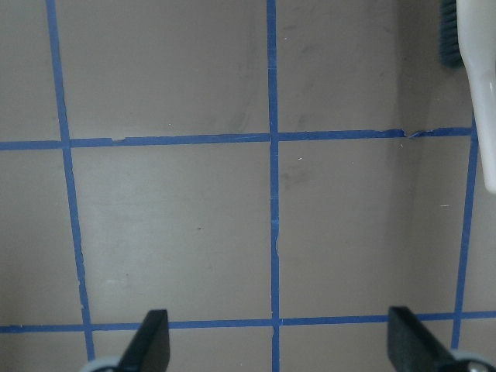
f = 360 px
The white brush handle at (x=476, y=15) - right of the hand or not?
a) Yes b) No
Answer: a
Along the gripper's own up/down axis, how far is the white brush handle at (x=476, y=15) from the gripper's pointing line?
a) 0.21 meters down b) 0.21 meters up
Answer: b
